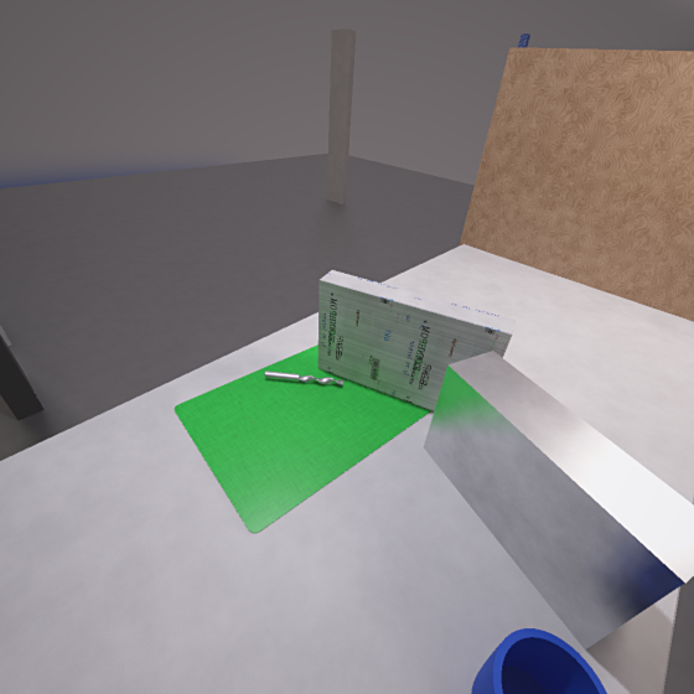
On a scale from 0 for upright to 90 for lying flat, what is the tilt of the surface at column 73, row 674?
90 deg
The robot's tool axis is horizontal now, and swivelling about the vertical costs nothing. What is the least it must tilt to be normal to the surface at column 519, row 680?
90 deg
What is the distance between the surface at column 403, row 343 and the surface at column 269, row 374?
7.6 in
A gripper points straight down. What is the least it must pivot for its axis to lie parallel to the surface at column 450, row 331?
0 deg
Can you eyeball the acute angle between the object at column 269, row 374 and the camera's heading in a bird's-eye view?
88 deg
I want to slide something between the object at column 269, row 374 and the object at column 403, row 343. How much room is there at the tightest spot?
0.4 in
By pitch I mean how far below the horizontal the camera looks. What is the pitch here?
37 deg
